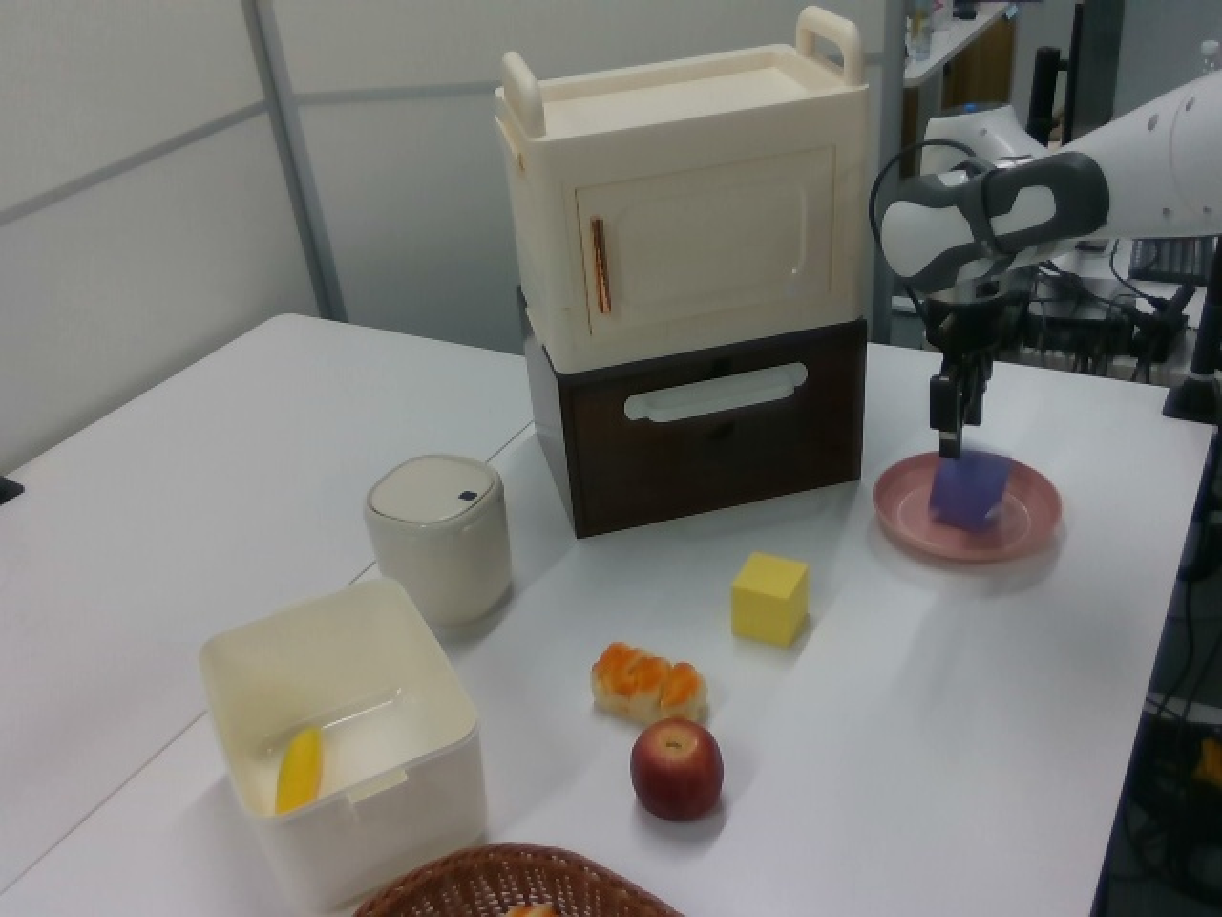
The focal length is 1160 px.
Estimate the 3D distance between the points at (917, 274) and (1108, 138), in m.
0.216
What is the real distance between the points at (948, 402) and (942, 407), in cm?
0.9
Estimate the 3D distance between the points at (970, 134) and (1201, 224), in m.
0.301
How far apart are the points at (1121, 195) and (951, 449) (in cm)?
42.5
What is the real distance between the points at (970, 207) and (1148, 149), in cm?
15.5
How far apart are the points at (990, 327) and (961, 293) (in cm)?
5.3
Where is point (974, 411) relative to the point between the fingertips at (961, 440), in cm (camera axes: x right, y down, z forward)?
2.0, -3.1, 1.7
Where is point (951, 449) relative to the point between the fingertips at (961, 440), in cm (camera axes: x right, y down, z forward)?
-2.3, 1.1, -4.4
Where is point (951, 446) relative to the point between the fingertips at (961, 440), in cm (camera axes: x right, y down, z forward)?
-2.4, 0.7, -4.6
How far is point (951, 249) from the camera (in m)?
0.964
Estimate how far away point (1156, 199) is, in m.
0.803
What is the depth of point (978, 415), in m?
1.268
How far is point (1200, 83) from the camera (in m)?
0.773
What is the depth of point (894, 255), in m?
1.022
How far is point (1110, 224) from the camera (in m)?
0.836
